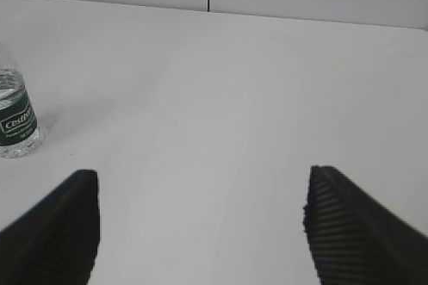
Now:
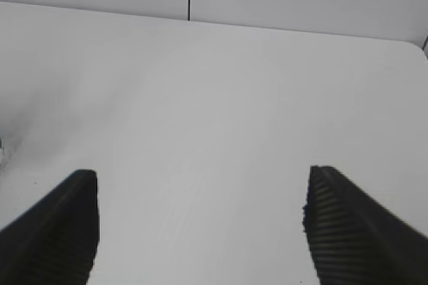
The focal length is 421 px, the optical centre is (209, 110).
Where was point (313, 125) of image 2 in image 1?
[329, 109]
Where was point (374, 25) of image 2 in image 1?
[389, 14]
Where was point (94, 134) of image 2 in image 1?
[120, 117]
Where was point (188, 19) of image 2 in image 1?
[208, 10]
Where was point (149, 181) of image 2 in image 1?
[172, 159]
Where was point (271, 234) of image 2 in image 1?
[288, 207]
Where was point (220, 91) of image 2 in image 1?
[238, 78]
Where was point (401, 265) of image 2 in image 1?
on the gripper
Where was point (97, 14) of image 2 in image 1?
[121, 7]
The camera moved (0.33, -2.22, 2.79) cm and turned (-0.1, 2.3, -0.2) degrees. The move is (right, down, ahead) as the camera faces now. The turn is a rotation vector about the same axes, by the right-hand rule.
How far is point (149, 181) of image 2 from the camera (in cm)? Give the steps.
Same point in image 1: (172, 159)
Lens distortion: small
Corrected for the turn = (172, 159) rotated by (0.1, -2.3, 0.2) degrees = (155, 158)
Disparity in y = 158 − 181 = -23 px
Pixels from centre = 158 − 110 = 48 px
Depth = (focal length × move down − pixels from centre × move ahead) / disparity = (421 × (-2.22) − 48 × 2.79) / (-23) = (-934.62 − 133.92) / (-23) = -1068.54 / (-23) = 46.5 cm
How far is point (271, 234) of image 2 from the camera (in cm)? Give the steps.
Same point in image 1: (288, 207)
Lens distortion: small
Corrected for the turn = (288, 207) rotated by (0.1, -2.3, 0.2) degrees = (270, 206)
Disparity in y = 206 − 234 = -28 px
Pixels from centre = 206 − 110 = 96 px
Depth = (focal length × move down − pixels from centre × move ahead) / disparity = (421 × (-2.22) − 96 × 2.79) / (-28) = (-934.62 − 267.84) / (-28) = -1202.46 / (-28) = 42.9 cm
